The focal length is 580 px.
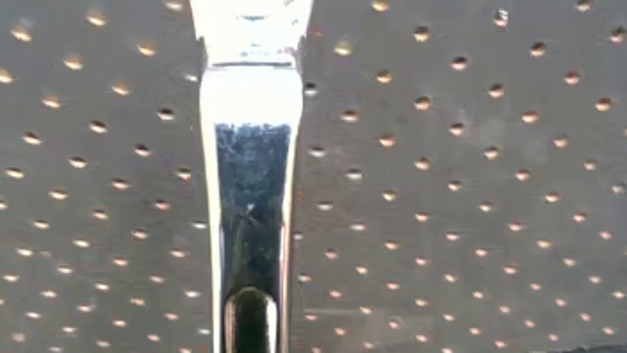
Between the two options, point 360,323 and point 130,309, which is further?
point 360,323

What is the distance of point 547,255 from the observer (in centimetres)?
26.7

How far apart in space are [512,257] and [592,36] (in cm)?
10.0

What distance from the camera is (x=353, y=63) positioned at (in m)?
0.204

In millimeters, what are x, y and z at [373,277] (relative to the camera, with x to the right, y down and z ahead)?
(26, 46, 264)

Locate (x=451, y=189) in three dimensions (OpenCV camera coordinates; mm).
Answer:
(54, 6, 240)

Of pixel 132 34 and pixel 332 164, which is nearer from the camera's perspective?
pixel 132 34

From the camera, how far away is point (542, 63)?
0.695 ft

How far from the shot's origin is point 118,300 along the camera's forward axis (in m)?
0.256

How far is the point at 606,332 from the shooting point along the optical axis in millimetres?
302

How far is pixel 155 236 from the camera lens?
0.776 ft

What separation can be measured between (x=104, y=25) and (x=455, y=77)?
0.121m

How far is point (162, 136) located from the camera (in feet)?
0.691

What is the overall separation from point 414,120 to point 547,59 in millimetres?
48

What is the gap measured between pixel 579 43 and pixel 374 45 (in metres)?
0.069

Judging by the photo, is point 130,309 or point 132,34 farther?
point 130,309

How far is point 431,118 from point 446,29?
0.109 ft

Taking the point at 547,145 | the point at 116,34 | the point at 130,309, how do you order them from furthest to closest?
the point at 130,309 → the point at 547,145 → the point at 116,34

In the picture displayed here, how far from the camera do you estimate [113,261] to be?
242 mm

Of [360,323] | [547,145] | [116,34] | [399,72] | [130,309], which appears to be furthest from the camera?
[360,323]

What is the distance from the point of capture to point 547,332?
29.9 cm

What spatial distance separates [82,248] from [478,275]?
0.176 m

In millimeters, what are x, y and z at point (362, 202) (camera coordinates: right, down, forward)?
(19, 11, 238)
